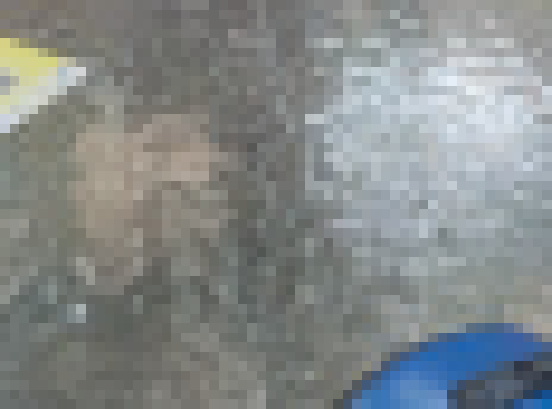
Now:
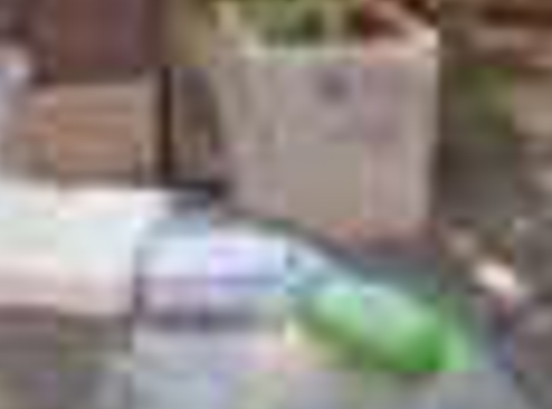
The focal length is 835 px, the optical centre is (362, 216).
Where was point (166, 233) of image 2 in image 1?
out of view
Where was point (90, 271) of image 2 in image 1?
out of view
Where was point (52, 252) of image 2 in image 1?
out of view
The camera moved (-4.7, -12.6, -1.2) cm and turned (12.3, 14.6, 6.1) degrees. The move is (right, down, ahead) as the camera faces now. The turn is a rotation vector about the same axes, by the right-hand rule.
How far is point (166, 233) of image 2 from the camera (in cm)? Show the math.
Same point in image 1: out of view, so can't triangulate
Depth ≈ 58.3 cm
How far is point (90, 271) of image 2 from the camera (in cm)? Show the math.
Same point in image 1: out of view, so can't triangulate
Depth ≈ 51.5 cm
